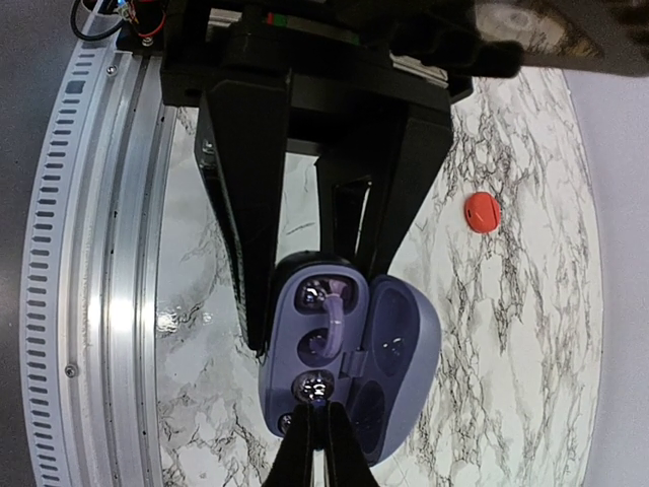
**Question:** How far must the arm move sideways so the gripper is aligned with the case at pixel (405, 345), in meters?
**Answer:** Right: 0.022 metres.

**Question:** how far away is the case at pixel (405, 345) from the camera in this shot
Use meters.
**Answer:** 0.087 metres.

